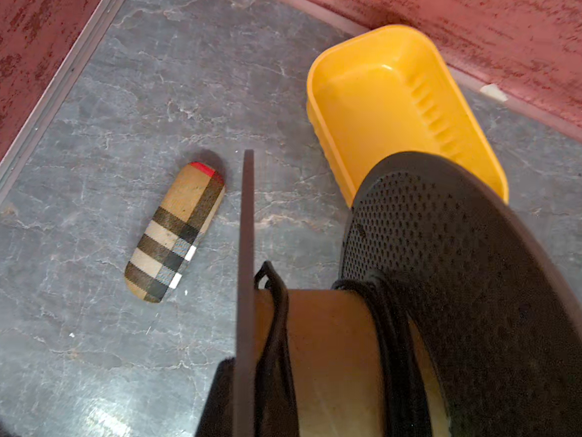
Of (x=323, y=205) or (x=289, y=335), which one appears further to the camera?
(x=323, y=205)

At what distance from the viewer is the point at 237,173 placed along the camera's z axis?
0.42 m

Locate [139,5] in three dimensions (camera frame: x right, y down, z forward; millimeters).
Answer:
(-213, -280, 425)

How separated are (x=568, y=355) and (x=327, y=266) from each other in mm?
355

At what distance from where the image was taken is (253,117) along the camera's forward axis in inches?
17.06

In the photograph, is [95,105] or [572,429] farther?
[95,105]

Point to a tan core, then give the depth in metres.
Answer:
(332, 354), 0.118 metres

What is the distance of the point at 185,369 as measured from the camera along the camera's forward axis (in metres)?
0.39

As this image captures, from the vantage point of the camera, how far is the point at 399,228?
0.449 ft

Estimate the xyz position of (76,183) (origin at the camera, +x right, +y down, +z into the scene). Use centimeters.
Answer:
(-27.0, -4.1, 38.9)

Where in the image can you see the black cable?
(399, 354)

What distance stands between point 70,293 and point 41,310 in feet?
0.12

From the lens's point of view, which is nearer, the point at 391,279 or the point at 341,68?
the point at 391,279

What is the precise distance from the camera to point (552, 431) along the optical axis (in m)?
0.08

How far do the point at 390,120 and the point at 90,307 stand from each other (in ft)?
1.43

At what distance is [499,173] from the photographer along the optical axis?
40.1 centimetres

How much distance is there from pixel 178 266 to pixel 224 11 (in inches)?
13.11

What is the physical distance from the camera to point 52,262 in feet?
1.23

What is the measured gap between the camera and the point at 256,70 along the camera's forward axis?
0.44 meters
